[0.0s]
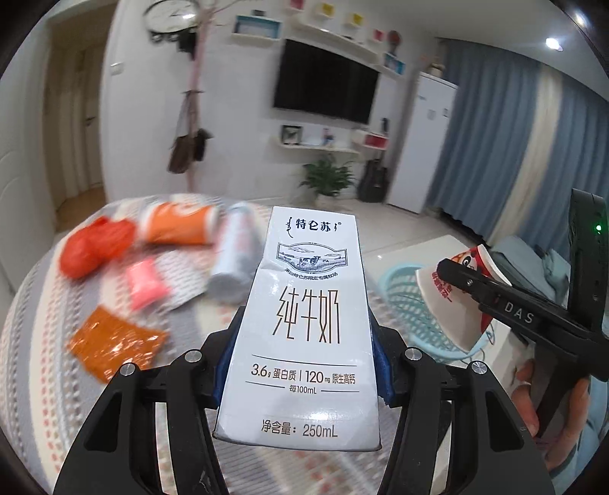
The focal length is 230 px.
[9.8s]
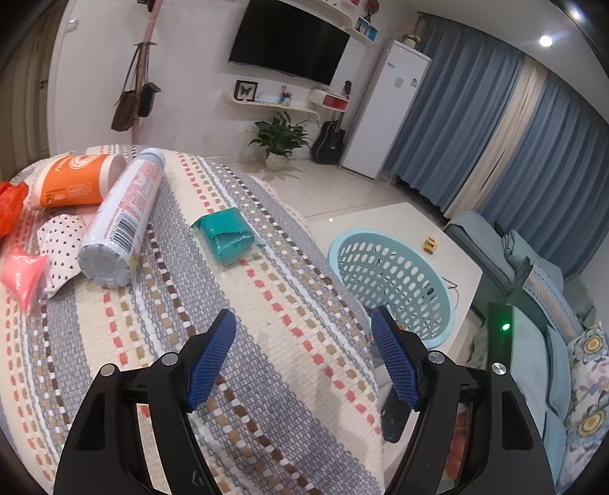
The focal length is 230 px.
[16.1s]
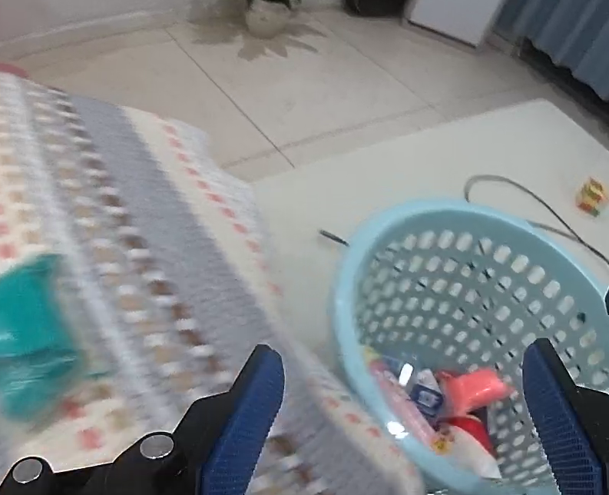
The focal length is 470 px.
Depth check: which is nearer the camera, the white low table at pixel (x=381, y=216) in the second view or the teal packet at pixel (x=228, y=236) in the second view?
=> the teal packet
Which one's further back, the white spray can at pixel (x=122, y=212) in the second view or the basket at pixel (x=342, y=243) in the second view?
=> the basket
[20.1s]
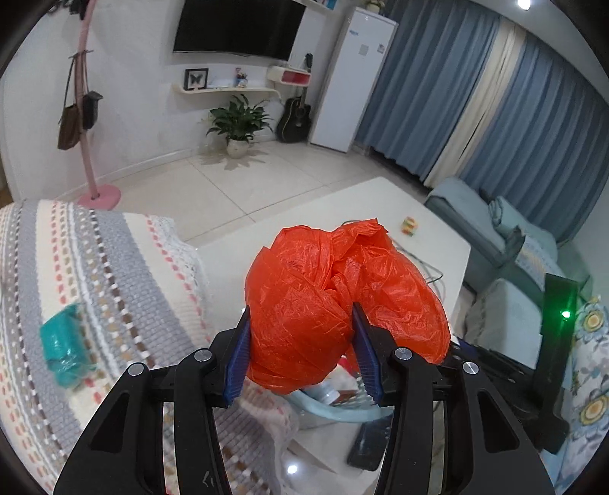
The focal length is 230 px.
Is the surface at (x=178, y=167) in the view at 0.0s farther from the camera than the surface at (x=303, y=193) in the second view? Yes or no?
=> no
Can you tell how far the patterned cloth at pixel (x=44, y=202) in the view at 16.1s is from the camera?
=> 188 mm
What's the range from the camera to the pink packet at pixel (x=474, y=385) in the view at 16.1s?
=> 458 mm
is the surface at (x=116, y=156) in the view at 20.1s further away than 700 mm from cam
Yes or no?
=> yes
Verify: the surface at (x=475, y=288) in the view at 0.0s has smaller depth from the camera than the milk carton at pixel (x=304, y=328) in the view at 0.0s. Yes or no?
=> no
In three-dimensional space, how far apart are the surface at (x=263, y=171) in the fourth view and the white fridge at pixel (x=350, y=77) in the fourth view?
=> 1350 mm
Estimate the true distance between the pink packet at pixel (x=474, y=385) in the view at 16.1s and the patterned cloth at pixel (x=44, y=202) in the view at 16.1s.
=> 430 mm
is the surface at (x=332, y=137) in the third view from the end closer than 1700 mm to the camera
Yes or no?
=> no
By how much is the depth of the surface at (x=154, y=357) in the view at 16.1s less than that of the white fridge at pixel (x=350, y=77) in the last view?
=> 1647 mm
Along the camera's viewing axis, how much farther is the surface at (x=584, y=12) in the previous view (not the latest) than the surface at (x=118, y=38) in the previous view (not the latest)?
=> 353 mm
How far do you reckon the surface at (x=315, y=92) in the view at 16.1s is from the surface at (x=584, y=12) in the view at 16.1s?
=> 1632 mm
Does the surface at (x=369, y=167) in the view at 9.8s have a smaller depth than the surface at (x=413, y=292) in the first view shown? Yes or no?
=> no
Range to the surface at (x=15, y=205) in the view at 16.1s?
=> 184 mm
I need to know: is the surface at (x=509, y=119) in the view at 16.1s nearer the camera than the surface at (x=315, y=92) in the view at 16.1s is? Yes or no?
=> yes
